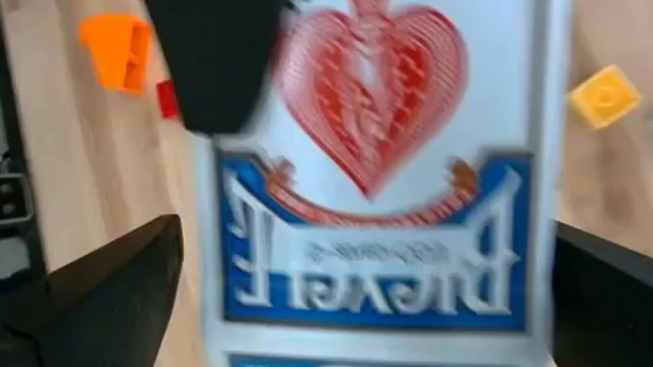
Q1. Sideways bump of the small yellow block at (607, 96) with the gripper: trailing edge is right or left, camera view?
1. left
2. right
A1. 1.

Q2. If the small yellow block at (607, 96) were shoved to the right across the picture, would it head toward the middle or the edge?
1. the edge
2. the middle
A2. 1.

